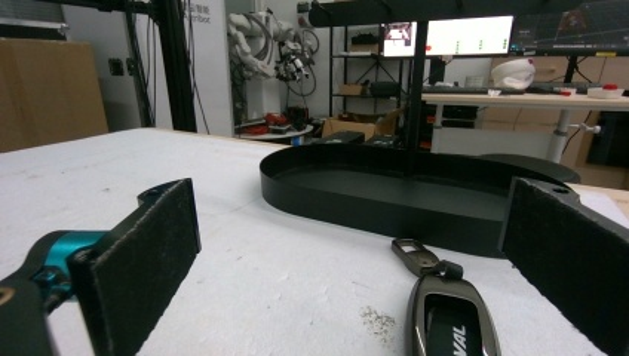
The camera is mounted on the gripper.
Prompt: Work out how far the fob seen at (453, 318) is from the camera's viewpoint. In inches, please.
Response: The depth is 6.4 in.

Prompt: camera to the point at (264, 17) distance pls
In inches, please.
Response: It's 107.3 in away.

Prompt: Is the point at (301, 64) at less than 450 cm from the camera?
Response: Yep

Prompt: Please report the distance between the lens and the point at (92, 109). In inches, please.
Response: It's roughly 68.7 in from the lens.

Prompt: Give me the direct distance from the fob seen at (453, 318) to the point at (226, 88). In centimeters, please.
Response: Roughly 245.7 cm in a straight line.

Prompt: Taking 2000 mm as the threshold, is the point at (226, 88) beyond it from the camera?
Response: Yep

